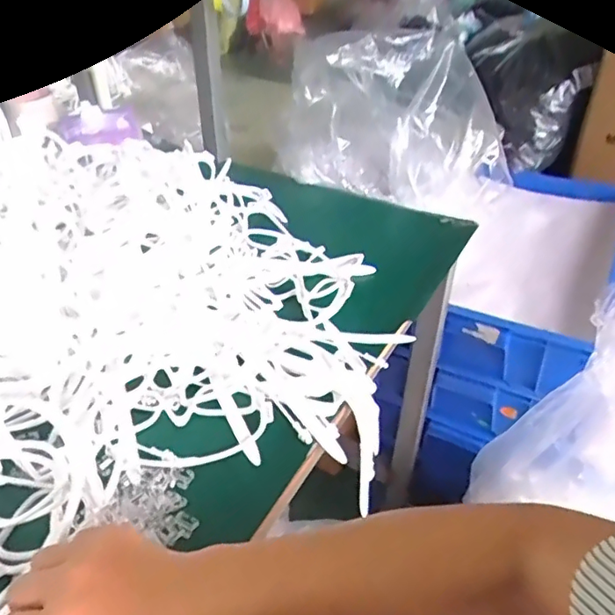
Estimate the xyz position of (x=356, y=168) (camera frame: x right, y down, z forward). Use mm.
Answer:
(88, -251, 1025)

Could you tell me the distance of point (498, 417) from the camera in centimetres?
105.3

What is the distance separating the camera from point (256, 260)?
706 millimetres

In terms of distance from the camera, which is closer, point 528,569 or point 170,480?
point 528,569

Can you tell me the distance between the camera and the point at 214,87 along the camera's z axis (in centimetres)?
95.2

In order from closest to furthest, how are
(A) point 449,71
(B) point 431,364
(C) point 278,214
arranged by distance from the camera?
(C) point 278,214 → (A) point 449,71 → (B) point 431,364

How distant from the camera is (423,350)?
1025 millimetres

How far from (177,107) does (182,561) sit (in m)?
1.223

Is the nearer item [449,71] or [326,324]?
[326,324]

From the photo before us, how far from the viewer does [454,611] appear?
0.329m

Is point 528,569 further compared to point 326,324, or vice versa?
point 326,324

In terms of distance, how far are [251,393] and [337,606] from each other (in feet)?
0.707

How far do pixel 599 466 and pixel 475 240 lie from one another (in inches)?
28.23

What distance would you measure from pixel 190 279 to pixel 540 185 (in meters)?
1.165

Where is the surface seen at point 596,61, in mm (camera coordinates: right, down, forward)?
(800, -681, 1572)

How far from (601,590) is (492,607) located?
0.069 metres

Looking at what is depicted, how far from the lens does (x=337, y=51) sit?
91.1 centimetres

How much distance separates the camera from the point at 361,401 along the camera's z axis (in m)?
0.572

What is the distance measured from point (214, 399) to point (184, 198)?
0.914ft

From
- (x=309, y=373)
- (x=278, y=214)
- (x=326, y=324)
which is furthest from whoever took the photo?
(x=278, y=214)

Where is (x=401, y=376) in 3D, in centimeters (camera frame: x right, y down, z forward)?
(17.9, 13.1, 107.9)

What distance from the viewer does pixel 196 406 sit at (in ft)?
1.761

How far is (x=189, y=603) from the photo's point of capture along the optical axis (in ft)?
1.073
